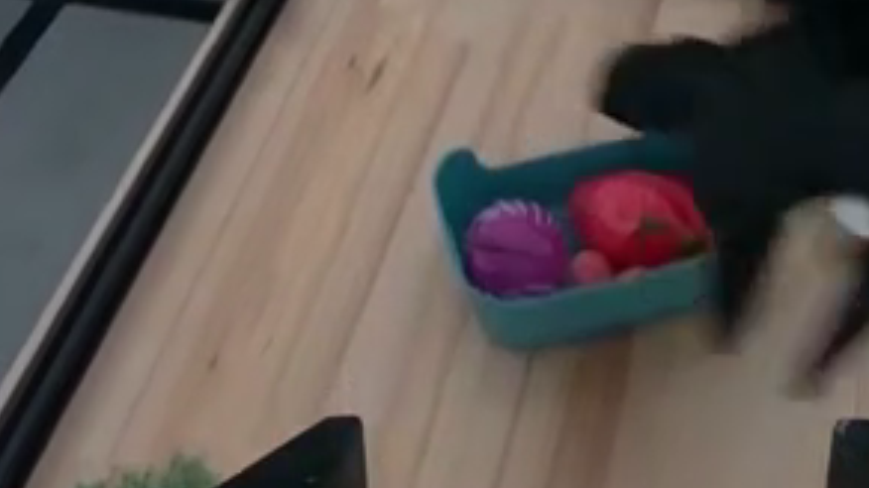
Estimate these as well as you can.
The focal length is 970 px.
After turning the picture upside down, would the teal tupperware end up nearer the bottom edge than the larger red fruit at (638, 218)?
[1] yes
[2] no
[2]
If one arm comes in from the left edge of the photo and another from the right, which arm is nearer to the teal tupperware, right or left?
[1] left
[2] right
[2]
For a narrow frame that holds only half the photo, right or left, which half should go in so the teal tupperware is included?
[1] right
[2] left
[1]
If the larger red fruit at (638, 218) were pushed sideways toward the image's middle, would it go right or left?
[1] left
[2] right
[1]
